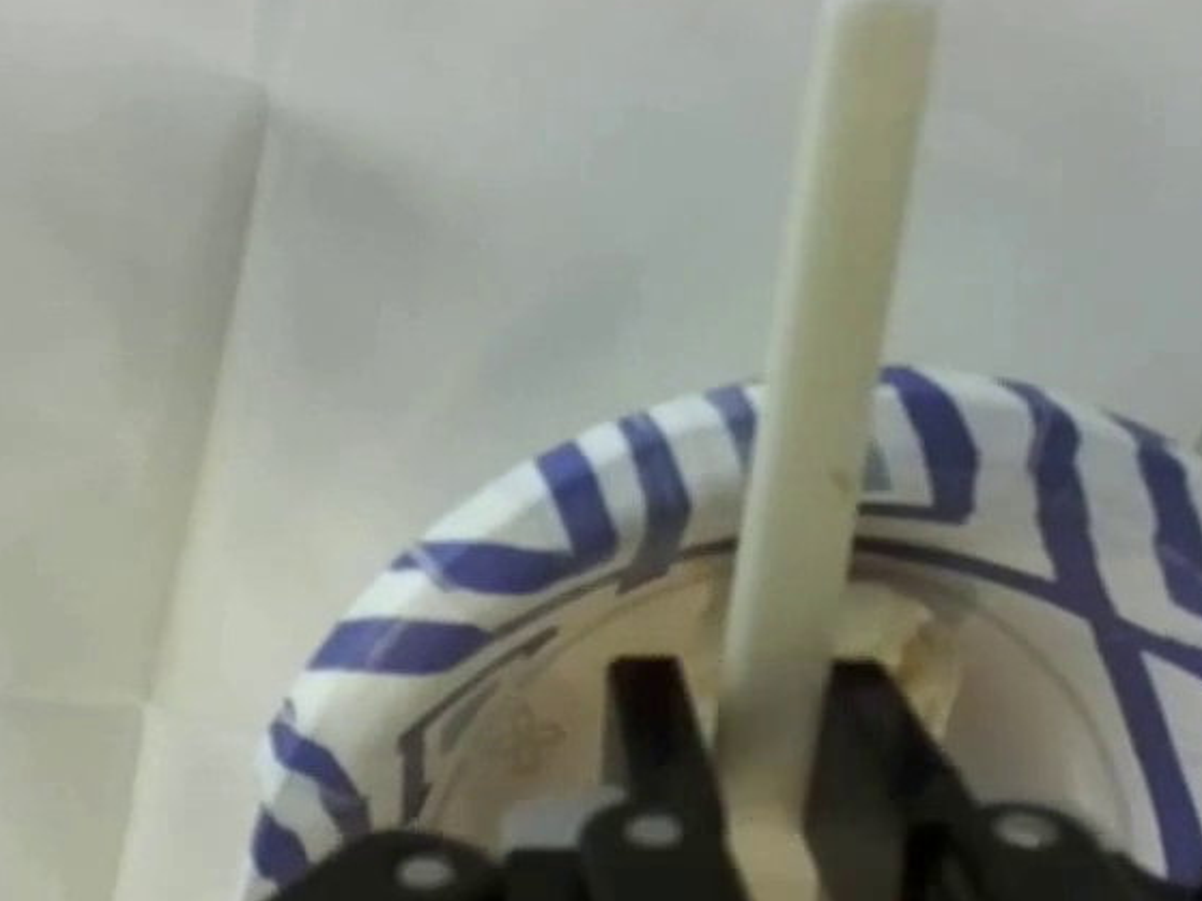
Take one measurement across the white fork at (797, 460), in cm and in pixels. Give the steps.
True size ≈ 1.1 cm
Endpoints: (753, 454), (863, 469)
Size in pixels = √((863 - 753)² + (469 - 454)²) = 111 px
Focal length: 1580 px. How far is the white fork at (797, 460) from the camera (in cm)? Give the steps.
Depth = focal length · true size / size in pixels = 1580 · 1.1 / 111 = 15.7 cm
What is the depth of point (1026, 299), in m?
0.21
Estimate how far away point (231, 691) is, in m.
0.20
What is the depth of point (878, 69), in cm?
13.9
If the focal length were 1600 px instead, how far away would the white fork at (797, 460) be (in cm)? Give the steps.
Depth = focal length · true size / size in pixels = 1600 · 1.1 / 111 = 15.9 cm
